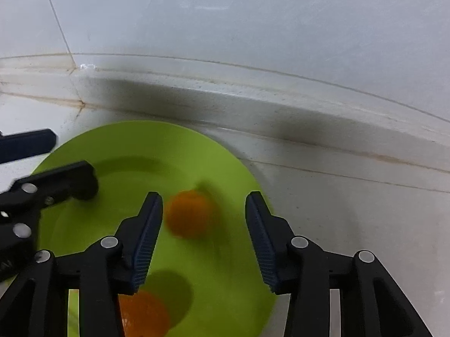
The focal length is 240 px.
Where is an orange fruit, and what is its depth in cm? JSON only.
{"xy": [188, 212], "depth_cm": 14.9}
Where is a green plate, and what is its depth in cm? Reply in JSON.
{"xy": [207, 281], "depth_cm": 13.5}
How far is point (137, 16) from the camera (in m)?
0.164
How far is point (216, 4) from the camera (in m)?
0.144
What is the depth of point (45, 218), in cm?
15.6
